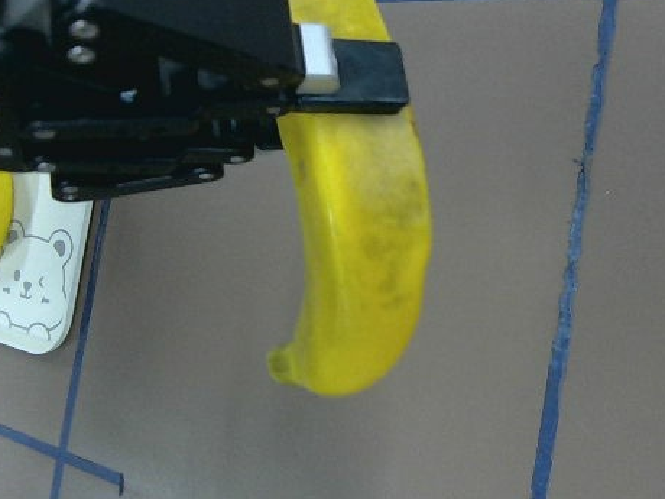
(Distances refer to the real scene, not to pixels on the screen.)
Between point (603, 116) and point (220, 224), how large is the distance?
0.295m

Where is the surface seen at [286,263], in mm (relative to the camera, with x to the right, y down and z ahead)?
(-33, 10, 500)

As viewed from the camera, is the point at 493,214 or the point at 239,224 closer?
the point at 493,214

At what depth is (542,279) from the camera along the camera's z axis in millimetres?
405

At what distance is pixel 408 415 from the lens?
444mm

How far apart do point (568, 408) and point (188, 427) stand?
29.1 cm

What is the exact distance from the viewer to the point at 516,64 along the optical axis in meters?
0.421

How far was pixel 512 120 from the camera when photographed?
42.1 centimetres

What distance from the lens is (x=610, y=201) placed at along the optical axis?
38.8cm

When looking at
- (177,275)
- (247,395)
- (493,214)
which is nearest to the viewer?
(493,214)

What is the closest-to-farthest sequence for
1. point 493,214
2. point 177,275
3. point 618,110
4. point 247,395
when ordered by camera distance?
point 618,110 → point 493,214 → point 247,395 → point 177,275

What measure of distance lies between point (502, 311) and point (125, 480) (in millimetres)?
344

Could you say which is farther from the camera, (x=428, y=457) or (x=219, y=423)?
(x=219, y=423)

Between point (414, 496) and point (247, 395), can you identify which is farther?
point (247, 395)

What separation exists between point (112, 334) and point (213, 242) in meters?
0.129

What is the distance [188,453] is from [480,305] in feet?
0.857

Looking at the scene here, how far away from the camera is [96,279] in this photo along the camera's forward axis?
59.8 centimetres

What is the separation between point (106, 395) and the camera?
0.581 m

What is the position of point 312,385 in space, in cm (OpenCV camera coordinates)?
(-0.8, 5.5, 27.8)

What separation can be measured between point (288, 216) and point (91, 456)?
0.272 meters

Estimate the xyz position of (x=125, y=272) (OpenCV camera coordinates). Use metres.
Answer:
(-0.175, 0.019, 0.581)

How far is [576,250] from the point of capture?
0.396 meters

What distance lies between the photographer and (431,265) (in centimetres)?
44.3
